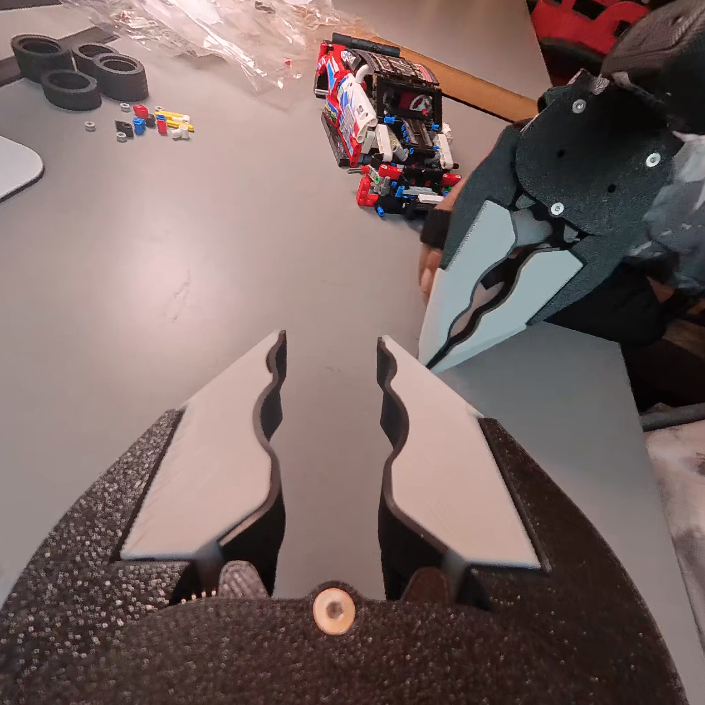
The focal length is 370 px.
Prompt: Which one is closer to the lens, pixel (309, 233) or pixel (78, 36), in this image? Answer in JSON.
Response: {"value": "pixel (309, 233)"}

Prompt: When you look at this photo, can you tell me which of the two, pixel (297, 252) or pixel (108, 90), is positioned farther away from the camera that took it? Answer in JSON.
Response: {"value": "pixel (108, 90)"}

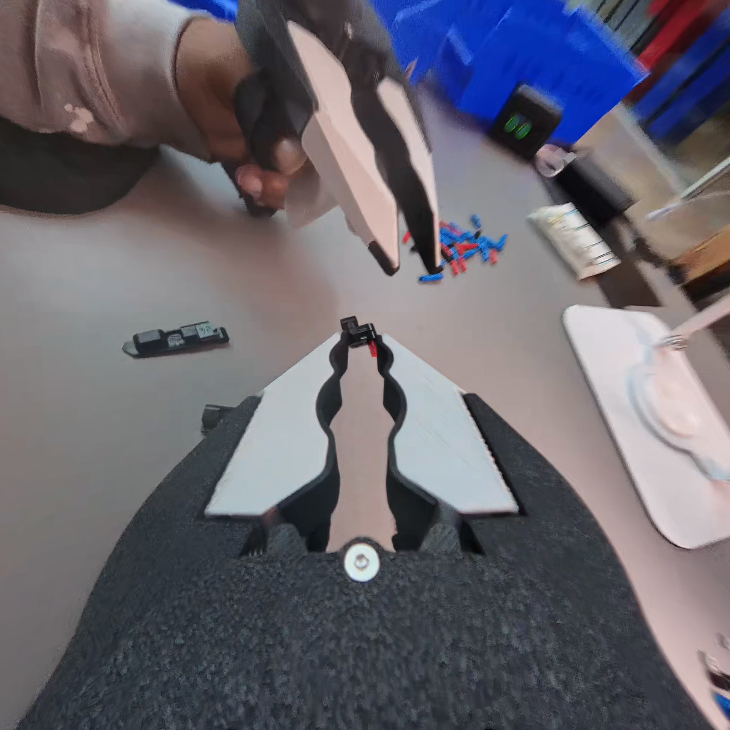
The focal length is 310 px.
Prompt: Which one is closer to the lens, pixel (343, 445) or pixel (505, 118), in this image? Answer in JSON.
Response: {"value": "pixel (343, 445)"}

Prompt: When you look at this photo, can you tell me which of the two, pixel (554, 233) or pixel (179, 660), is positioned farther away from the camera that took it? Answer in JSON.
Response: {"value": "pixel (554, 233)"}

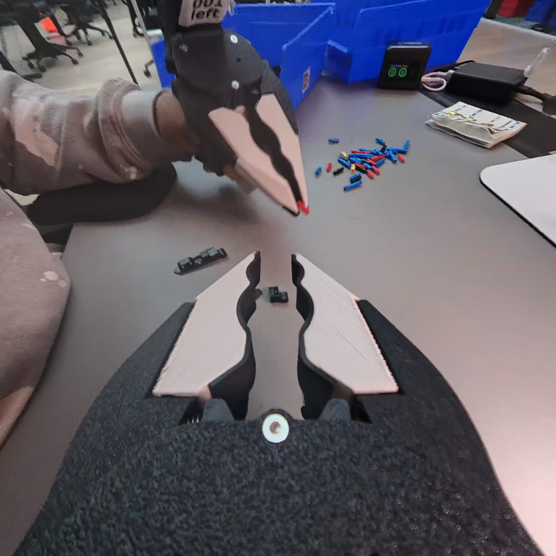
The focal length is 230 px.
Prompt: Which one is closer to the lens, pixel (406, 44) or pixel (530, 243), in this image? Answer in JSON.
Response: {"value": "pixel (530, 243)"}

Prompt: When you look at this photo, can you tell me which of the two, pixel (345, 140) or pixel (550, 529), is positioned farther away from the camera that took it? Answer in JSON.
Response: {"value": "pixel (345, 140)"}

